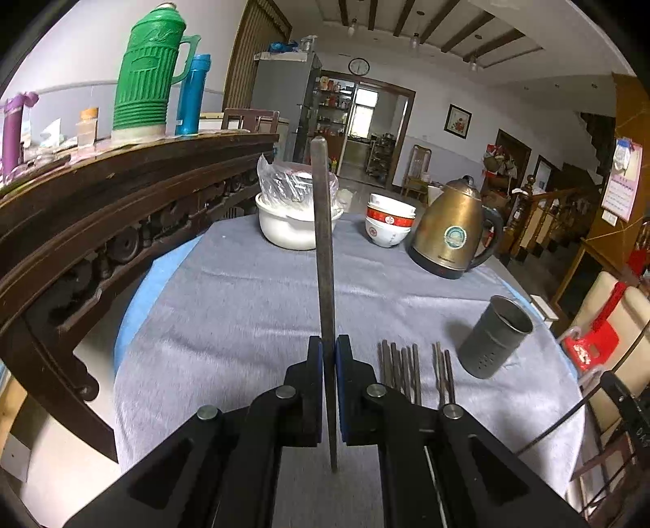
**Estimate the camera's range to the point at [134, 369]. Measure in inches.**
8.1 inches.

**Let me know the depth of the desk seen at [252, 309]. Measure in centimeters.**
33.4 centimeters.

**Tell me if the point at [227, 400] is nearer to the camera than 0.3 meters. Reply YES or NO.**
YES.

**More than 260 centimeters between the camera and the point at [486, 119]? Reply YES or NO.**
YES.

